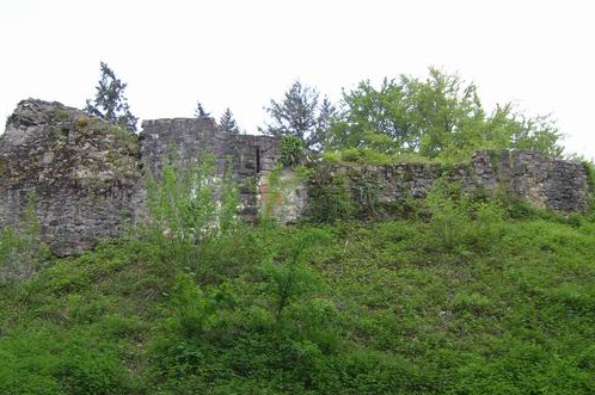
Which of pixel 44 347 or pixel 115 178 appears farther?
pixel 115 178

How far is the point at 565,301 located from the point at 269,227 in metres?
4.75

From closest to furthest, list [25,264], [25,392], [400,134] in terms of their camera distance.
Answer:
[25,392], [25,264], [400,134]

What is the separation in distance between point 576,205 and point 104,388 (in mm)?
9970

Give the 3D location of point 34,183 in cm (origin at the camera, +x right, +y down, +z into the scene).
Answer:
(-465, -25, 1239)

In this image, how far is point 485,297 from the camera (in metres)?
9.72

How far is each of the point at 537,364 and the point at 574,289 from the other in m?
2.35

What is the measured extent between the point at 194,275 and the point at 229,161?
2.88 m

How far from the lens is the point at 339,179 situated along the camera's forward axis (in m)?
13.1

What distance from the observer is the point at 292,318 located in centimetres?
866

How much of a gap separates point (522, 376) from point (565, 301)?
2352 millimetres

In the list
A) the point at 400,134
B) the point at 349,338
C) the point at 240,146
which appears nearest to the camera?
the point at 349,338

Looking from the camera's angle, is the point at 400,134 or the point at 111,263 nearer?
the point at 111,263

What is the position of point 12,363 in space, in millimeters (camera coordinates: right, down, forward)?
(-3106, 1809, 7604)

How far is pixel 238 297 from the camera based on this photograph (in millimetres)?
9069

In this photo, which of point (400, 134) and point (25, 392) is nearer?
point (25, 392)

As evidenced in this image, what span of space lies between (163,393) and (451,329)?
3.74 m

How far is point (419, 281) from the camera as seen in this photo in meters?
10.3

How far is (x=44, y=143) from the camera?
12.9 metres

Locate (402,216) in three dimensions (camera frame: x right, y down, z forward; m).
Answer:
(1.92, 0.35, 13.10)

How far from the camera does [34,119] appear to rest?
13057 millimetres

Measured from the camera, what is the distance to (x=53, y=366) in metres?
7.45

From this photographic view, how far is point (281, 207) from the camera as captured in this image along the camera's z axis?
1267 centimetres
